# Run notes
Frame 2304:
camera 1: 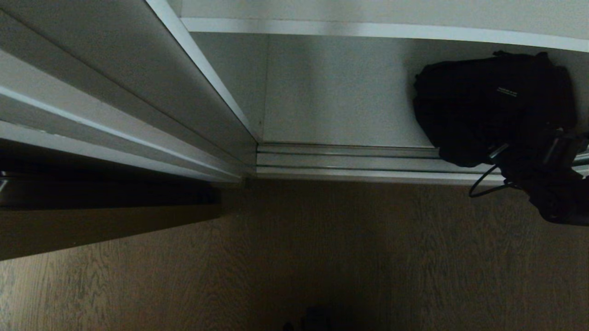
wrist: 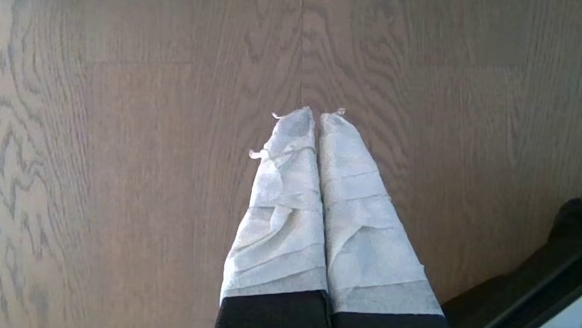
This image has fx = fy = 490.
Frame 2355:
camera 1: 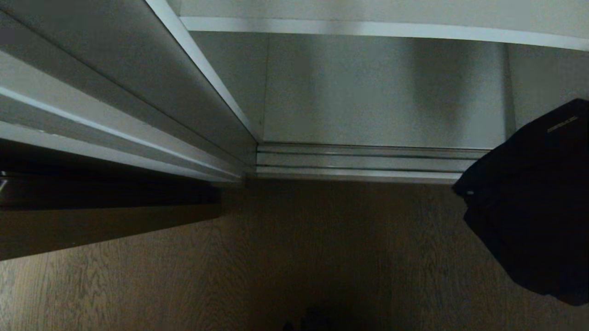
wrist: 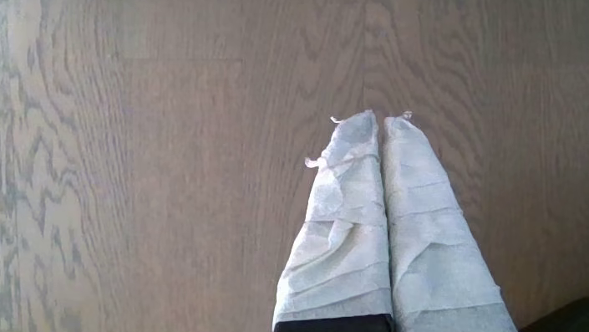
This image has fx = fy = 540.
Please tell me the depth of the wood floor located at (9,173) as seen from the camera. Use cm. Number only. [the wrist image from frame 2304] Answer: 59.0
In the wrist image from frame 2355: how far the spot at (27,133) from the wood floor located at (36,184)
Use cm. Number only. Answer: 5.8
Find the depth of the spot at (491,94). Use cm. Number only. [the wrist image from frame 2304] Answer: 58.4
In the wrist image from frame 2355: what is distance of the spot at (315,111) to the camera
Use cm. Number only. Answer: 58.4
